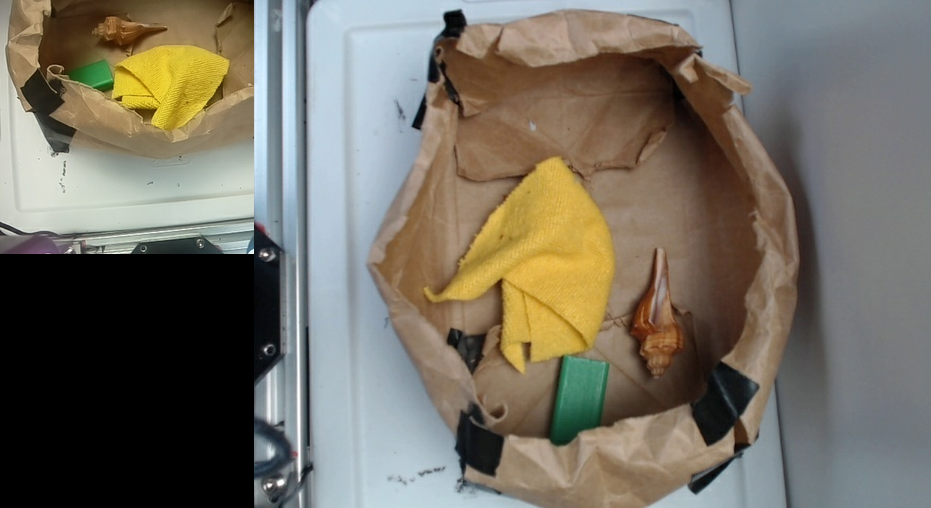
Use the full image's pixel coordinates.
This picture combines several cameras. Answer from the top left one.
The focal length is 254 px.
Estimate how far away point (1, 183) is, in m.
0.28
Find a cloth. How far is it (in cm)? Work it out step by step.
Location: (177, 80)
Edges: (131, 56), (207, 103)
Span in pixels = √((207 − 131)² + (103 − 56)²) = 89 px
True span ≈ 9.3 cm
Depth = focal length × true span ÷ span in pixels = 254 × 9.3 ÷ 89 = 26.5 cm
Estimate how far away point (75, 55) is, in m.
0.29
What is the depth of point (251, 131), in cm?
20.2
